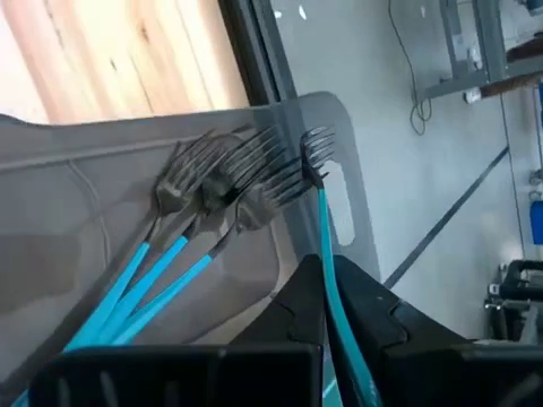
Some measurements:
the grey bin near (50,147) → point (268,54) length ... 0.155m
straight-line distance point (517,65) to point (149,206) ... 2.435m
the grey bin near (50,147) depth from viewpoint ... 0.184m
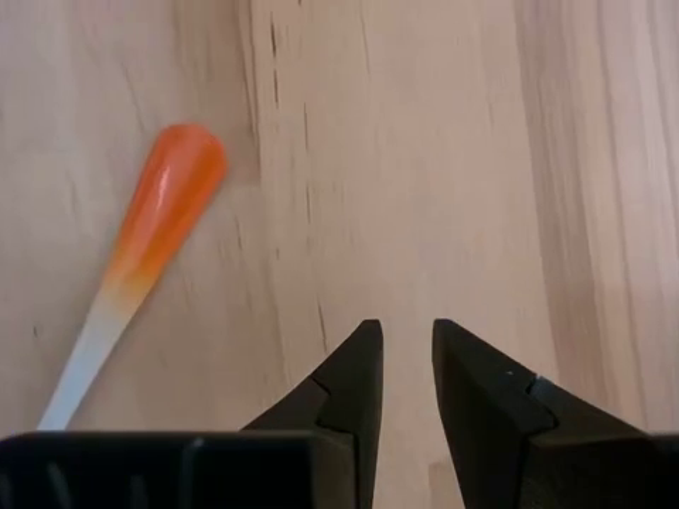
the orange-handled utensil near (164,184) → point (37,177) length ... 0.031m
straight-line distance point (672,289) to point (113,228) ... 0.239m
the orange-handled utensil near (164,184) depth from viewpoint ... 0.132m
